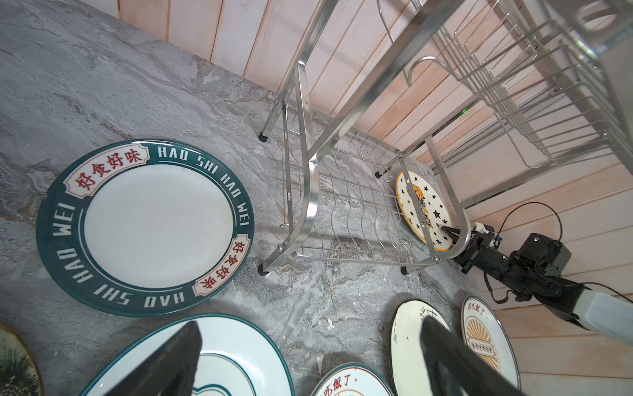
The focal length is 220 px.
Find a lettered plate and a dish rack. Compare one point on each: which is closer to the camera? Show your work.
Lettered plate: at (146, 227), depth ≈ 25.1 cm
Dish rack: at (563, 121), depth ≈ 55.9 cm
Comparison: 25.1 < 55.9
Closer: lettered plate
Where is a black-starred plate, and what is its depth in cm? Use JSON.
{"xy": [436, 219], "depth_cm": 60.2}
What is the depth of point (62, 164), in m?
0.24
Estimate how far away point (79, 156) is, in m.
0.25
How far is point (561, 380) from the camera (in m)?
0.50
